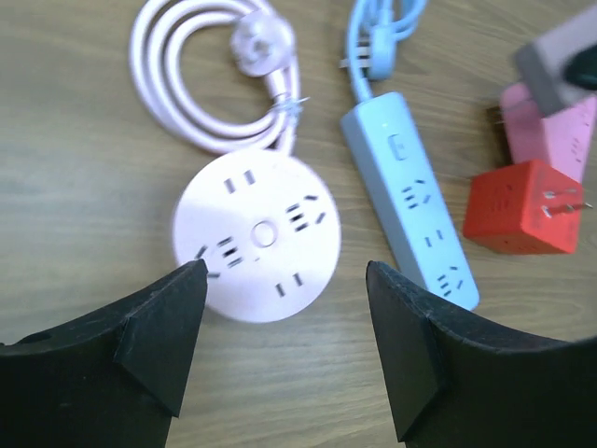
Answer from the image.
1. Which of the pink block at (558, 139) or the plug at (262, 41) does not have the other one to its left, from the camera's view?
the plug
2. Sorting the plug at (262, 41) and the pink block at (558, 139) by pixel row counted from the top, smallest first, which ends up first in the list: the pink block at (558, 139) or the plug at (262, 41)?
the plug
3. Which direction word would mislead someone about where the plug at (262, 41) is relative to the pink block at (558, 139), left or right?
right
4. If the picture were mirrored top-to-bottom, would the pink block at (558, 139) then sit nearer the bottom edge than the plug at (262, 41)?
no
